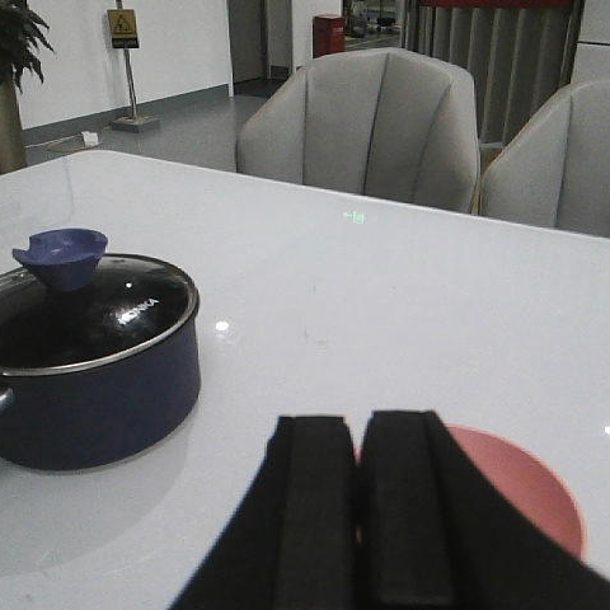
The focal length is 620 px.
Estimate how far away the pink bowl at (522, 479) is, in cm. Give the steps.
Real size ≈ 8.7 cm
Edge pixels: (473, 428), (584, 540)
Size in the image = sqrt((584 - 473)^2 + (540 - 428)^2) = 158 px
Depth = focal length * real size / size in the image = 620 * 8.7 / 158 = 34.1 cm
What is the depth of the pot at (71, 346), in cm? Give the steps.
Real size ≈ 16.8 cm
Edge pixels: (70, 229), (70, 468)
Size in the image = 468 - 229 = 239 px
Depth = focal length * real size / size in the image = 620 * 16.8 / 239 = 43.6 cm
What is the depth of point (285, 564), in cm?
7.8
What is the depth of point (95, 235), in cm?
45.2
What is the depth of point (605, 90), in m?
1.060
